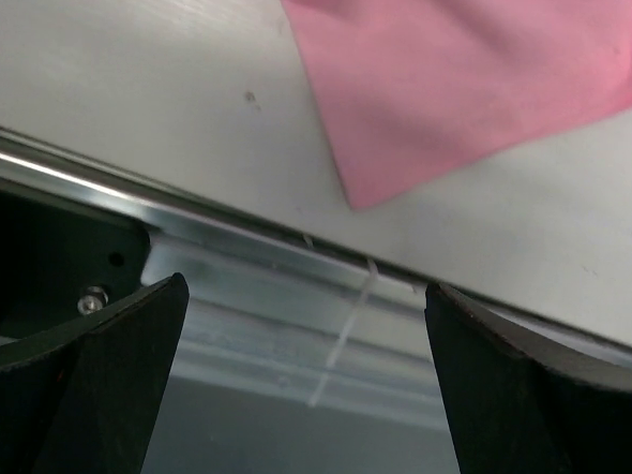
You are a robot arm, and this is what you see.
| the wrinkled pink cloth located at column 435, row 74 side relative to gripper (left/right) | right |
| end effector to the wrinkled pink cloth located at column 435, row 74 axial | 7.7 cm |
